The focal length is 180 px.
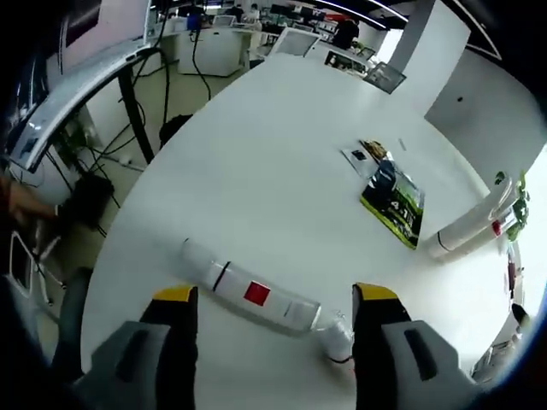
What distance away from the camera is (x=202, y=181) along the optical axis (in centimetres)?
19.3

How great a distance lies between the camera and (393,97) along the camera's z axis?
0.673 m

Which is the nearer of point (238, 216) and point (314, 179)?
point (238, 216)

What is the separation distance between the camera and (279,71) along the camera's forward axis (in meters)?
0.451

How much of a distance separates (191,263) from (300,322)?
10.7 centimetres

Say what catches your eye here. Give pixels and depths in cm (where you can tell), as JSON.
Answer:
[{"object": "tall white bottle", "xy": [461, 230]}, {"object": "red label", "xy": [257, 295], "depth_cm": 11.9}, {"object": "small card", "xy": [363, 155], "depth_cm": 27.7}, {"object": "potted plant", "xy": [518, 205]}, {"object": "white table", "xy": [273, 163], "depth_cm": 22.7}]

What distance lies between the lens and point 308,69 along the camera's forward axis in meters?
0.529

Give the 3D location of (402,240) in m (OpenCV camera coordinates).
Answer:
(0.173, 0.049, 0.202)

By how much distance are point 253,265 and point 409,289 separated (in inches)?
7.89

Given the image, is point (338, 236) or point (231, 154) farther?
point (231, 154)

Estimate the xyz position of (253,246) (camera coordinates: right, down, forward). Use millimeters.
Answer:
(-22, 39, 166)

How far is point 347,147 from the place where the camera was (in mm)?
283

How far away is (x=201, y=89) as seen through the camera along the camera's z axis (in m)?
1.747

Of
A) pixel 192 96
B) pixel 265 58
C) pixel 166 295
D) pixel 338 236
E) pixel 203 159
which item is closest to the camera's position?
pixel 166 295

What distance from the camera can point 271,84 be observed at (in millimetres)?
375

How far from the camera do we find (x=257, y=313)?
0.376ft

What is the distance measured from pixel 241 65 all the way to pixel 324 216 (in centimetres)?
286.5

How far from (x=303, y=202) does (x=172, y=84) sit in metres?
2.717
